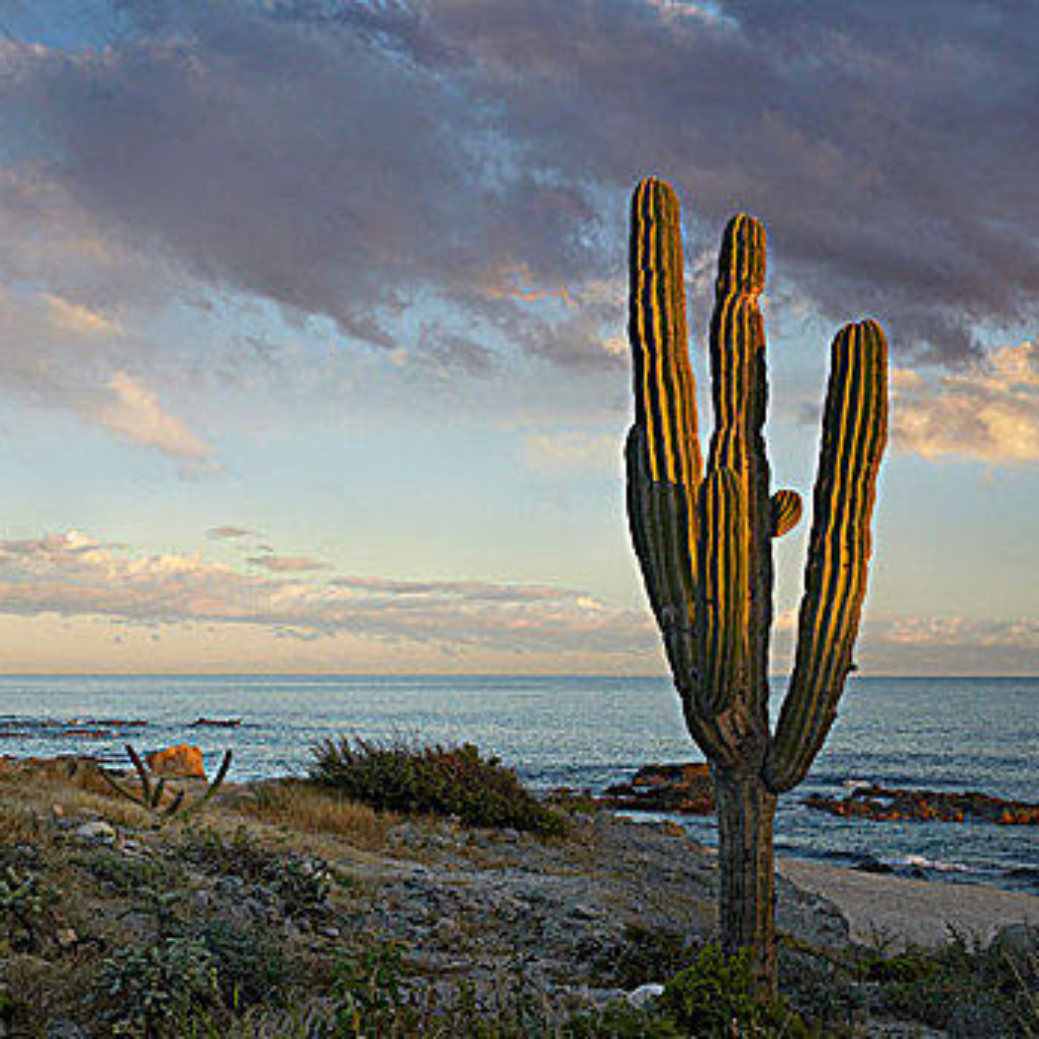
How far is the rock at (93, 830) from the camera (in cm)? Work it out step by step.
Edge pixels: (74, 829), (118, 836)
Physical size ≈ 38.4 cm
Size in pixels = sqrt((118 - 74)^2 + (836 - 829)^2) = 45 px
Focal length ≈ 1070 px
Distance = focal length * physical size / size in pixels = 1070 * 38.4 / 45 = 913.1 cm
